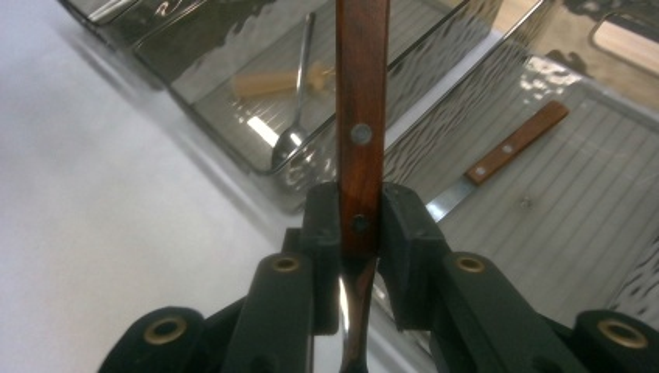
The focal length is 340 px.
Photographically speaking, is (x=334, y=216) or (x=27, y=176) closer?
(x=334, y=216)

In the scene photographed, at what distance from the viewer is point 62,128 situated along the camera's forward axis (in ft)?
1.03

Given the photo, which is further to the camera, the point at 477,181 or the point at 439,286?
the point at 477,181

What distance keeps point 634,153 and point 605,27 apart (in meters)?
0.10

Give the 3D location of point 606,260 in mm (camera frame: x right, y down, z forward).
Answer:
(185, 49, 223)

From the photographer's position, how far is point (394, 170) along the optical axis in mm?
212

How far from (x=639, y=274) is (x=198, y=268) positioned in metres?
0.29

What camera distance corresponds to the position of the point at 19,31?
0.37 metres

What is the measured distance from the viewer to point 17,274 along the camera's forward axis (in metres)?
0.26

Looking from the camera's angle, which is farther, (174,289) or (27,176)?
(27,176)

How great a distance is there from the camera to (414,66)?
9.20 inches

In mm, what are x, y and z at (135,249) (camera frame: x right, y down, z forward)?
(-148, 48, 258)

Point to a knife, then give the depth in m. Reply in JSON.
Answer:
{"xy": [499, 156], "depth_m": 0.247}

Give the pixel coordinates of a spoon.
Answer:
[289,142]

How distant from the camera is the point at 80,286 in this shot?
250 millimetres

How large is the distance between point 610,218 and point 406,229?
24.1 cm

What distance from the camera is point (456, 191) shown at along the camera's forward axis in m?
0.25

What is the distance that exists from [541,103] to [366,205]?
26.2cm

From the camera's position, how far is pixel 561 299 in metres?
0.21
